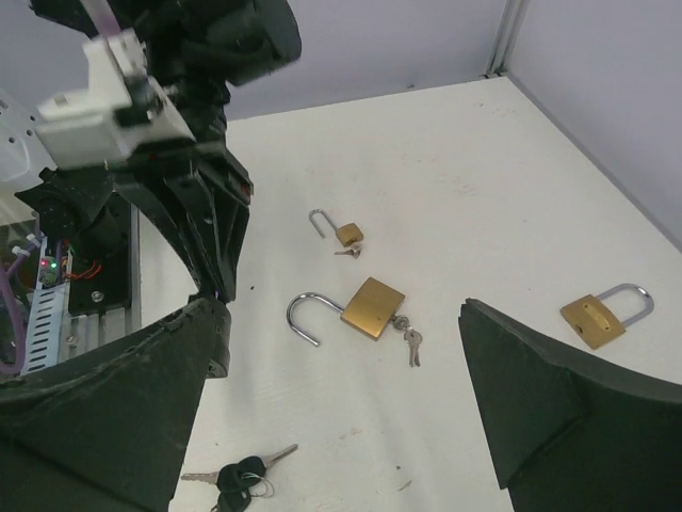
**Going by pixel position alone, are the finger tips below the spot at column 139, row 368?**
No.

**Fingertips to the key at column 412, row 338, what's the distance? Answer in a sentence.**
Measured from the fingertips, the key at column 412, row 338 is 343 mm away.

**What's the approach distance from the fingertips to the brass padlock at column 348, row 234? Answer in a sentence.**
The forward distance from the fingertips along the gripper's pointing direction to the brass padlock at column 348, row 234 is 295 mm.

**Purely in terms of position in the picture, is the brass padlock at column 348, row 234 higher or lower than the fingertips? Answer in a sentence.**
In the picture, the brass padlock at column 348, row 234 appears higher than the fingertips.

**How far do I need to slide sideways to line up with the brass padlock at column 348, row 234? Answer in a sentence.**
The TCP must translate sideways to align with the brass padlock at column 348, row 234, by 9 mm to the right.

